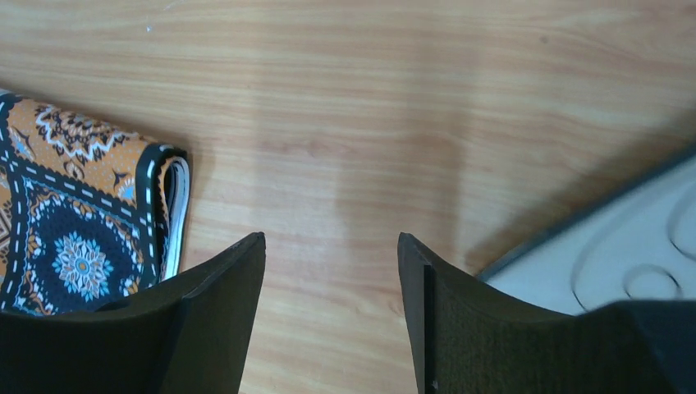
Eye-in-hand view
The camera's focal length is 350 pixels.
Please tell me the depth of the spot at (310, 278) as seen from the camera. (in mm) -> 210 mm
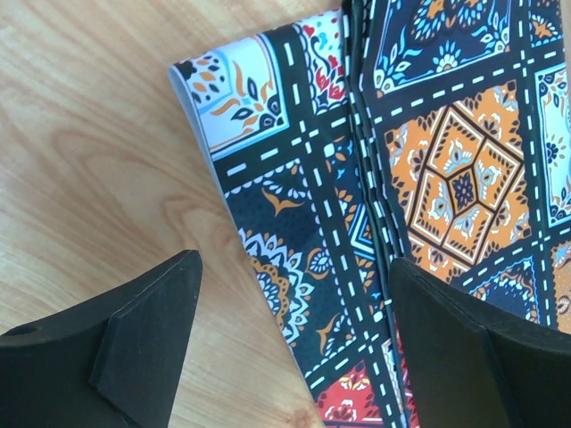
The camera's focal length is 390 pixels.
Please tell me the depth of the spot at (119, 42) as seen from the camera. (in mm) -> 136 mm
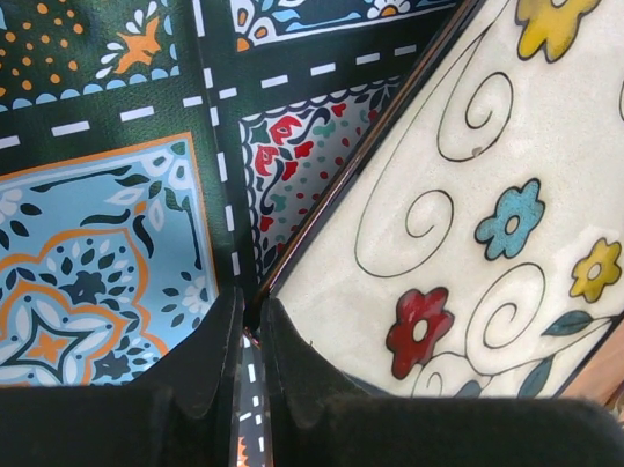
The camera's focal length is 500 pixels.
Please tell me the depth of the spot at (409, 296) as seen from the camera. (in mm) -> 188 mm
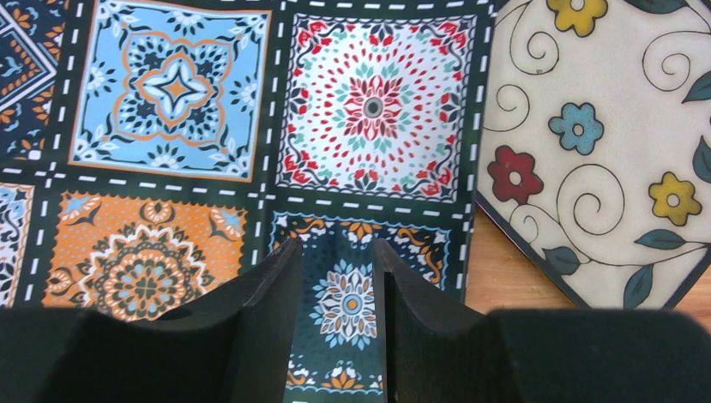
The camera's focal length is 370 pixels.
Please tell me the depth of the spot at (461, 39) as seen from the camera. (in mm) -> 218 mm
